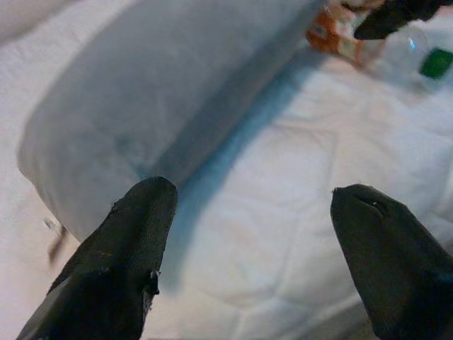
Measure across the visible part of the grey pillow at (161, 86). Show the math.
True size ≈ 17.0 cm
Opposite edges: (104, 30), (220, 143)
Apparent size = √((220 - 104)² + (143 - 30)²) = 162 px
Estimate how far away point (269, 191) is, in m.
0.314
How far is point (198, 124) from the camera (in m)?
0.283
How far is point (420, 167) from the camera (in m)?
0.305
